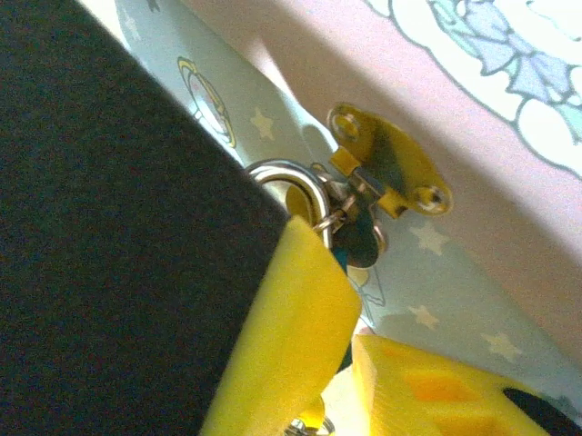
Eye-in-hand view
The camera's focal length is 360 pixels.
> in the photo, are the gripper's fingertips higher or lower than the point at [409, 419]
higher
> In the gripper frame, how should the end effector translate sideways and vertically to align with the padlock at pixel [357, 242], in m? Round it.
right 0.02 m, up 0.03 m
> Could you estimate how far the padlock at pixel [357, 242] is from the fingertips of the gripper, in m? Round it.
0.03 m
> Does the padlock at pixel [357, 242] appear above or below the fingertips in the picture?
above
